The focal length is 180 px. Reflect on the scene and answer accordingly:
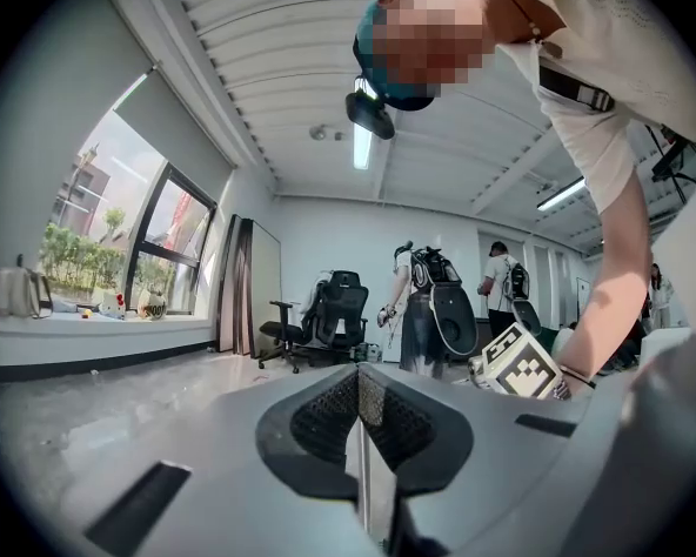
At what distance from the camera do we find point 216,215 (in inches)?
84.41

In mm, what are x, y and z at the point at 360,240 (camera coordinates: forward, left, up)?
(3076, -213, 674)

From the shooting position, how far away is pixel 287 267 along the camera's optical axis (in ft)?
9.990

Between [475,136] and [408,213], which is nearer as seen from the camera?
[475,136]

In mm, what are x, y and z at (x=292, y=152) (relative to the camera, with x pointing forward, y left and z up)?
(2417, 897, 1992)

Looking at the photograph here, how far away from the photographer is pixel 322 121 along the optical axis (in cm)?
186.9

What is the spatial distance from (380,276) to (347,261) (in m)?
0.619

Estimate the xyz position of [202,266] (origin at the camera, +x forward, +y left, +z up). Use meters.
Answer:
(2.038, 1.955, 0.170)

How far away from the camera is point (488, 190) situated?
245.8 cm

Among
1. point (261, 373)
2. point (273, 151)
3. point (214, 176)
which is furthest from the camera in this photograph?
point (273, 151)

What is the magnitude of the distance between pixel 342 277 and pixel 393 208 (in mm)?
1980

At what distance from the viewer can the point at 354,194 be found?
3142 mm

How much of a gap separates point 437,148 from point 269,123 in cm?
235.1

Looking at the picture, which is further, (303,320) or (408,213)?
(408,213)

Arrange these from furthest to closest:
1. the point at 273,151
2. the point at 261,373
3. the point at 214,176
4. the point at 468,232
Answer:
the point at 468,232 → the point at 273,151 → the point at 214,176 → the point at 261,373

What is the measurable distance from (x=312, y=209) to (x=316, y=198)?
26.4 centimetres

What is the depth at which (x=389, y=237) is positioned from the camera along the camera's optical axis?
10.059 ft

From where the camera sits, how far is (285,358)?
2137mm

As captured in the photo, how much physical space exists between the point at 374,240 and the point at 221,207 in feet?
8.092

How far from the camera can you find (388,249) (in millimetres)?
3034

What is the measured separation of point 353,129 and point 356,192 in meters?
1.249

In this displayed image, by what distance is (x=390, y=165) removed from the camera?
8.224ft

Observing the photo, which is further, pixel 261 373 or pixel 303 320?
pixel 303 320
